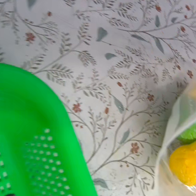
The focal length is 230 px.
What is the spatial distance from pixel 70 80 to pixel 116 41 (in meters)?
0.117

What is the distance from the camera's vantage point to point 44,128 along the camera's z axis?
0.732ft

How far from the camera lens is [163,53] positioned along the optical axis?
44.0 centimetres

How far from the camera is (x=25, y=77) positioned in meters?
0.210

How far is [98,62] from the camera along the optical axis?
36.7 centimetres

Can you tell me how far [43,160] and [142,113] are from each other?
0.192m

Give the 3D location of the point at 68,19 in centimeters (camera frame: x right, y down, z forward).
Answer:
(-4.6, -11.9, 36.4)

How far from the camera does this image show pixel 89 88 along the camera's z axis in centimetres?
34.8

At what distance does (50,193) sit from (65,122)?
2.82 inches

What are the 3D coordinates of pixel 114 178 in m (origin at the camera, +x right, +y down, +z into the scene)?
(0.026, 0.103, 0.327)

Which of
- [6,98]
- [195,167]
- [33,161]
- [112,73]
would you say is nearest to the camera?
[6,98]

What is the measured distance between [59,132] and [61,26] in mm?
196

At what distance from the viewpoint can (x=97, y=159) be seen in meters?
0.324

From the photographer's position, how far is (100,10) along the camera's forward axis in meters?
0.399

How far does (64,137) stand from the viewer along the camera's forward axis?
212 millimetres

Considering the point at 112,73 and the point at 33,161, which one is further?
the point at 112,73

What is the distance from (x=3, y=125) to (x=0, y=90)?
0.070m

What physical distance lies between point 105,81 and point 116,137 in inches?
3.25

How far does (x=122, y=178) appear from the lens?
0.332 m

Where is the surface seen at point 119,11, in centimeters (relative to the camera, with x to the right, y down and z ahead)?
(4.3, -15.4, 41.9)

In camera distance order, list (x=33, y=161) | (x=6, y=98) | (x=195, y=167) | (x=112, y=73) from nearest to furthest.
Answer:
(x=6, y=98)
(x=33, y=161)
(x=195, y=167)
(x=112, y=73)

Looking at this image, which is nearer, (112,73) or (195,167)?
(195,167)
